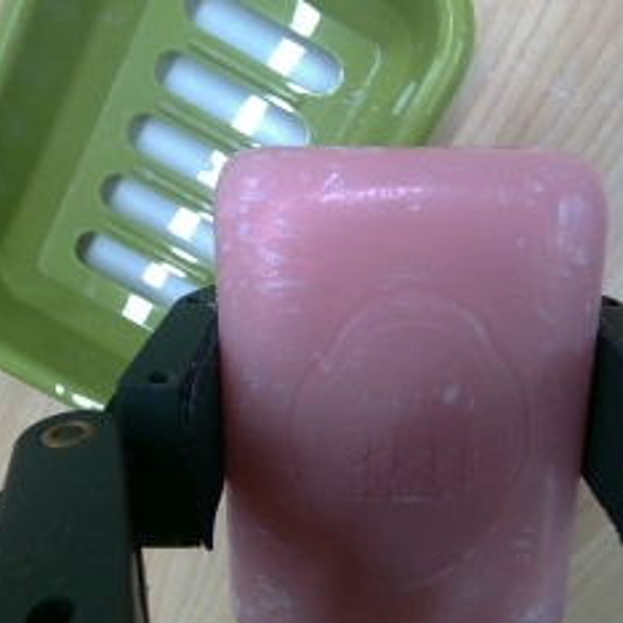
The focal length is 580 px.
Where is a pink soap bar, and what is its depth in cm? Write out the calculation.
Location: (411, 256)
Edge pixels: (227, 394), (587, 394)
Apparent size = 587 - 227 = 360 px
True size ≈ 4.9 cm
Depth = focal length × true size / apparent size = 580 × 4.9 / 360 = 7.9 cm
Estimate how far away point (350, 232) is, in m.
0.072
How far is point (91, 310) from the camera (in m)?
0.160
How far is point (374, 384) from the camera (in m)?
0.075
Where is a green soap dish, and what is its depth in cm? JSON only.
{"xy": [129, 89], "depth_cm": 14.8}
